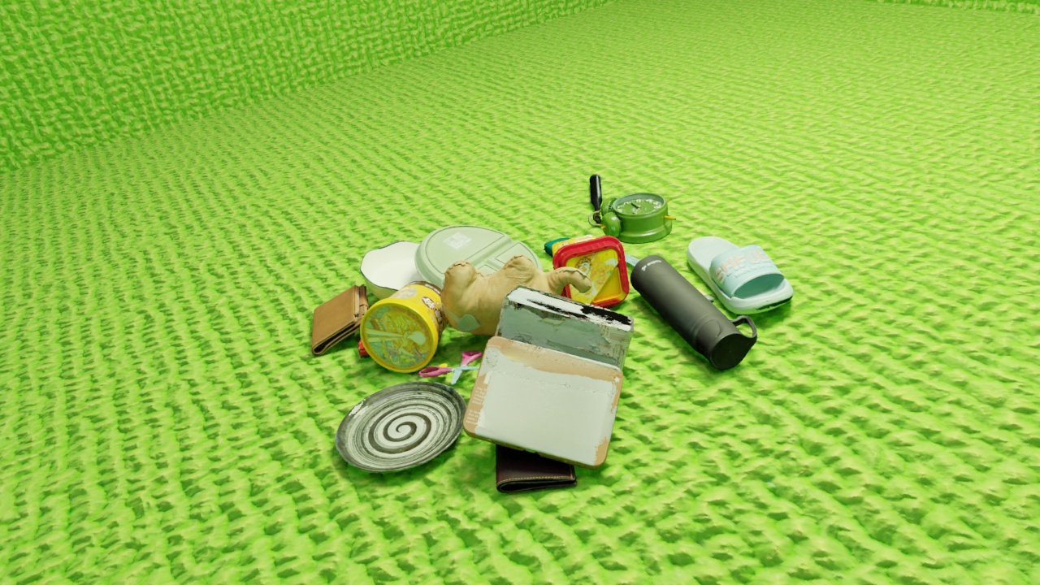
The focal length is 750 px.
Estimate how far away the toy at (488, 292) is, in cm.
112.4
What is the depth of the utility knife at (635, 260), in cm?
123.6
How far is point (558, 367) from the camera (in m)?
0.895
